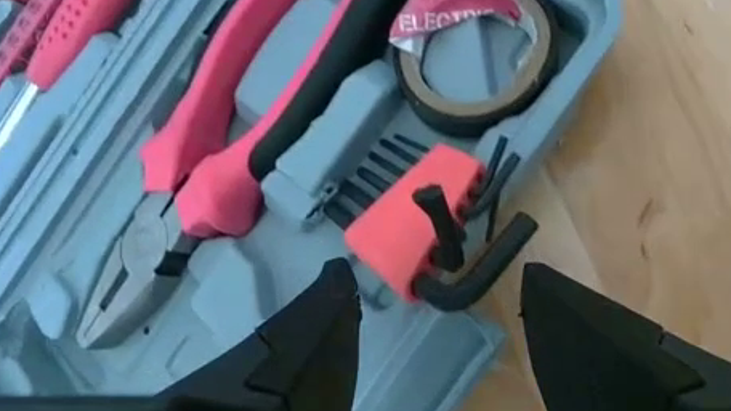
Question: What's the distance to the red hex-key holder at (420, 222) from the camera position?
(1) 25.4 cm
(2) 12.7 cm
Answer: (2) 12.7 cm

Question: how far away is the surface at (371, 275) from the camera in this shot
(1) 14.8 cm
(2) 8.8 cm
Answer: (1) 14.8 cm

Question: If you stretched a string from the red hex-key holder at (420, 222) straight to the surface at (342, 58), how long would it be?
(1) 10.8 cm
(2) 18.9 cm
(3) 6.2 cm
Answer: (3) 6.2 cm

